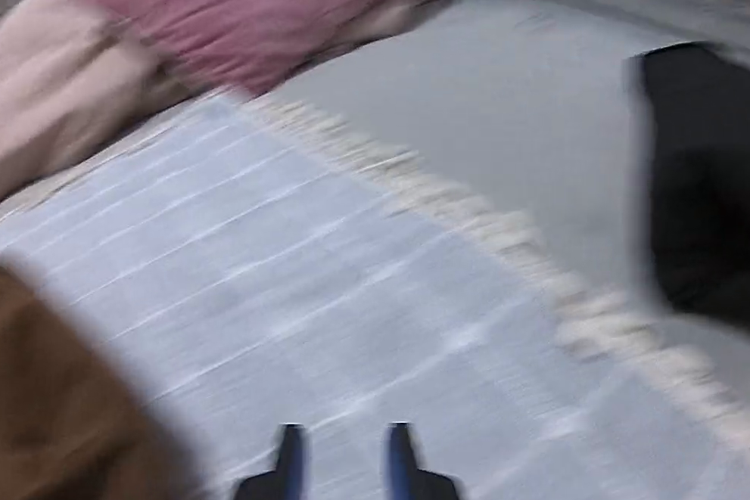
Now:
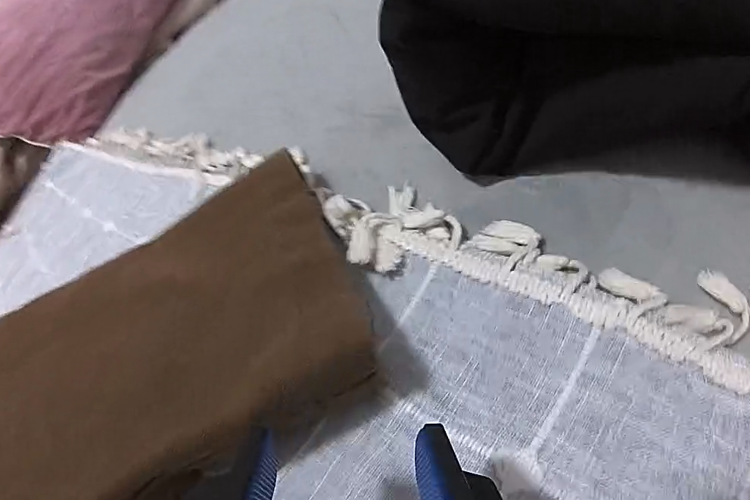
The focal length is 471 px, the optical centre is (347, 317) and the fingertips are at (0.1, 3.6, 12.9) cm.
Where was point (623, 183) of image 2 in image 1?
out of view
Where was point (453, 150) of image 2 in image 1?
[669, 278]
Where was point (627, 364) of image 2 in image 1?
[742, 476]
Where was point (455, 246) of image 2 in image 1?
[650, 352]
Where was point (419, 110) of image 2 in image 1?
[669, 242]
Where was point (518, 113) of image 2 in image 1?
[715, 268]
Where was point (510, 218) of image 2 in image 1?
[695, 344]
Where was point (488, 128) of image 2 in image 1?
[699, 273]
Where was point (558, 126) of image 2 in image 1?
[739, 292]
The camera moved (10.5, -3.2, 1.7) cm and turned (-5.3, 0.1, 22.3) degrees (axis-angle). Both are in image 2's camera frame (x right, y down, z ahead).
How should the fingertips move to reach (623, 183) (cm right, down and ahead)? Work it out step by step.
Match in image 1: out of view, so can't triangulate
Depth by eye ≈ 17.5 cm
Right of the camera ≈ 12.2 cm
Down from the camera ≈ -5.9 cm
From the fingertips = (right, down, depth) - fingertips = (12.2, -5.9, 17.5) - (0.1, 3.6, 12.9) = (12.1, -9.5, 4.6) cm
Between the fingers? no
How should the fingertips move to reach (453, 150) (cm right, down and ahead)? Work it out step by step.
Match in image 1: (669, 278)
Lens distortion: too large to triangulate
Depth by eye ≈ 20.1 cm
Right of the camera ≈ 4.8 cm
Down from the camera ≈ -7.6 cm
From the fingertips = (right, down, depth) - fingertips = (4.8, -7.6, 20.1) - (0.1, 3.6, 12.9) = (4.7, -11.2, 7.2) cm
Between the fingers? no
